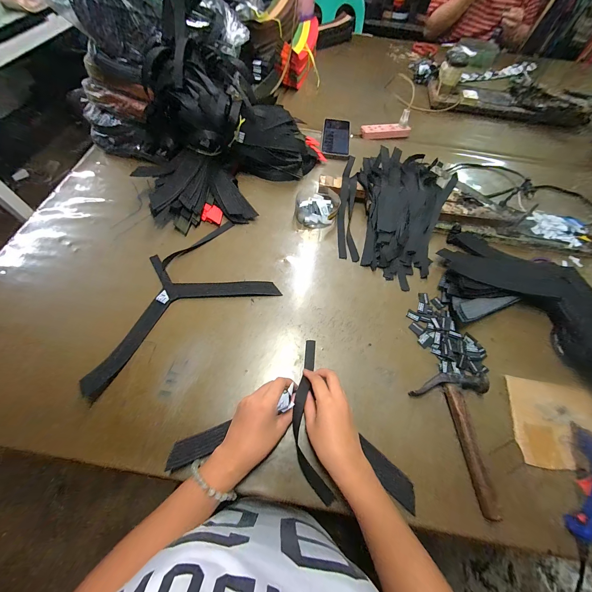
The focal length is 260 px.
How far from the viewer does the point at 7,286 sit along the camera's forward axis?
47.4cm

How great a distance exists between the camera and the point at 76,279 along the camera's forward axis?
0.515 meters

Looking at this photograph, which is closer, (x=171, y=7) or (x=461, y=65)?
(x=171, y=7)

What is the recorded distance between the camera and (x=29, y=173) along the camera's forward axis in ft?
5.086

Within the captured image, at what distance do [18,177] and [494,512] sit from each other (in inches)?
96.51

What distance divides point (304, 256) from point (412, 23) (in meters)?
2.385

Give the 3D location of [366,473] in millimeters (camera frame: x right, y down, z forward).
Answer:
(87, 218, 317)

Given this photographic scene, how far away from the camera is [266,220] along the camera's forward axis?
0.591 m

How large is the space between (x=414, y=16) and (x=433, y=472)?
2716 mm

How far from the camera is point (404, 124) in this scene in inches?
29.93

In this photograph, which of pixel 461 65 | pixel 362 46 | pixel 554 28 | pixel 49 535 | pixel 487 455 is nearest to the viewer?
pixel 487 455

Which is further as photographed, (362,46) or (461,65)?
(362,46)

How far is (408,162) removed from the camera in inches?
26.80

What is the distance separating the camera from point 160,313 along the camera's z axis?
466 mm

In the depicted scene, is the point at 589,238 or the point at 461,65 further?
the point at 461,65

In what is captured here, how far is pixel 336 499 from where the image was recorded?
35.1cm

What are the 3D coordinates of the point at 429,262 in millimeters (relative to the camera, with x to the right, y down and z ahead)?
(281, -71, 542)

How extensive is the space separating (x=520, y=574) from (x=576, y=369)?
40.5 centimetres

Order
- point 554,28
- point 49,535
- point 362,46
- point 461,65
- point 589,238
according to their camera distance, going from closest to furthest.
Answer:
point 49,535 < point 589,238 < point 461,65 < point 362,46 < point 554,28

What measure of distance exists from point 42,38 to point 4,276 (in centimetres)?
129.2

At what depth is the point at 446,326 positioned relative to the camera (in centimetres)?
47.8

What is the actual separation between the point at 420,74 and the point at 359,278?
0.993 metres

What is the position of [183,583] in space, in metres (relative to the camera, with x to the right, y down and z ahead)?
(-0.090, 0.230, 0.206)
